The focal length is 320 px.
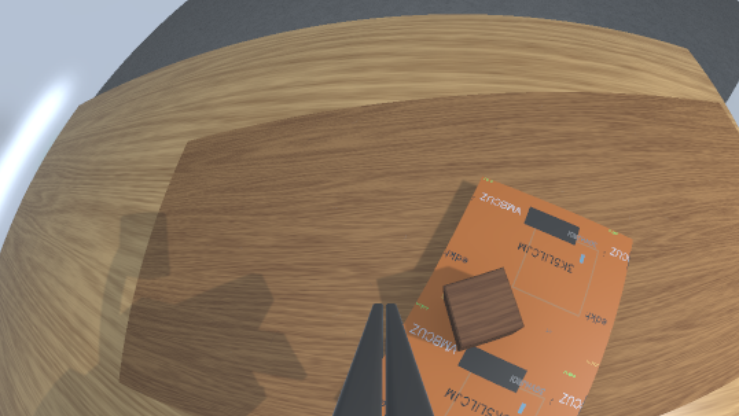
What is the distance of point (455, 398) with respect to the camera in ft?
0.49

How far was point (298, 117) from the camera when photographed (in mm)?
318

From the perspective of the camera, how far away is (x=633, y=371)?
134mm

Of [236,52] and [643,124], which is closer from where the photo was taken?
[643,124]

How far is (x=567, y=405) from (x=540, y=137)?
0.21 metres

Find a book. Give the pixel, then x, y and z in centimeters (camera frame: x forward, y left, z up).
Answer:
(558,337), at (15.0, -10.9, -7.5)

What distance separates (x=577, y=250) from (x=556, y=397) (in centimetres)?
9.3

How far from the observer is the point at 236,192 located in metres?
0.28

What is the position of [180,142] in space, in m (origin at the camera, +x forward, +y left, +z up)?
(0.360, 0.250, 0.087)

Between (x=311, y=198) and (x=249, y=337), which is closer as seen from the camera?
(x=249, y=337)

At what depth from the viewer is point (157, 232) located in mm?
286

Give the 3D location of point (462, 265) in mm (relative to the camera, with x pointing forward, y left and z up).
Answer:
(187, -57, -36)

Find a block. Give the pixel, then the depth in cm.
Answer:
(481,309), 14.1 cm

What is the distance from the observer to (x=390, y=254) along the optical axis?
0.22 meters

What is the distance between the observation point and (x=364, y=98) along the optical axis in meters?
0.31

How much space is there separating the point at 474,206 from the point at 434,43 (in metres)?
0.24

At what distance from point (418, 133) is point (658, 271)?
230mm

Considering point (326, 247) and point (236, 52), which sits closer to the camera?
point (326, 247)

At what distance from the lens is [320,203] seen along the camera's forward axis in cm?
25.4
